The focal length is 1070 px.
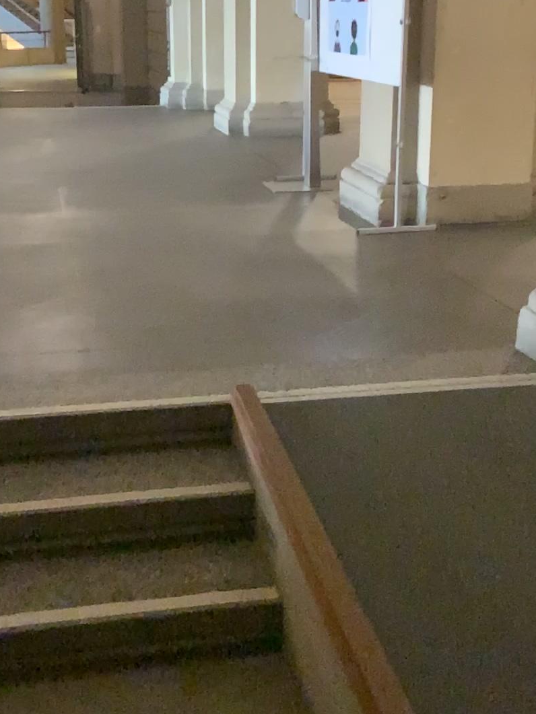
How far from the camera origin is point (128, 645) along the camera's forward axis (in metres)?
2.60

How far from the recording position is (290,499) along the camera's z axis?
2.56 m

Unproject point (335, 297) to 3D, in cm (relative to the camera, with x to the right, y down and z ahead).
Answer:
(26, -23, 418)

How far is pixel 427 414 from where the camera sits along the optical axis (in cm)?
310

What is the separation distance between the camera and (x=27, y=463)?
9.80 ft

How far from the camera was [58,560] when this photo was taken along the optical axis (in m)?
2.77

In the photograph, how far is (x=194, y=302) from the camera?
13.4 feet

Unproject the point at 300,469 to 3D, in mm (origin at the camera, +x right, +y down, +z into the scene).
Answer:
(83, 285, 2766)

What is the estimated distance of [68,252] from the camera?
15.9 feet

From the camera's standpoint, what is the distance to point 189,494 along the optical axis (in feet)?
9.42

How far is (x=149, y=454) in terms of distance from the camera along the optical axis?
3.08m

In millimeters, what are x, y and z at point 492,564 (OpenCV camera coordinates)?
(492, 455, 2410)
